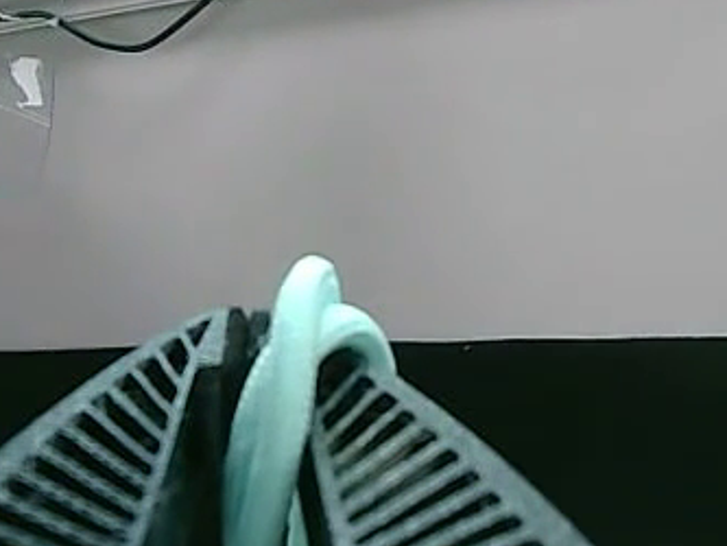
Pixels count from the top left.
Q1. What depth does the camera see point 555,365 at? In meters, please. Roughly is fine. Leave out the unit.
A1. 0.54

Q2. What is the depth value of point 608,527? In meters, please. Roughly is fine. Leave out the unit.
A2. 0.47

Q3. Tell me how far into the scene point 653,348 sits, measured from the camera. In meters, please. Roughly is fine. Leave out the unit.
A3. 0.53

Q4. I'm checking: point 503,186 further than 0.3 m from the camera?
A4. Yes.

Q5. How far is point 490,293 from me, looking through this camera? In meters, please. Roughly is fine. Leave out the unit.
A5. 0.54

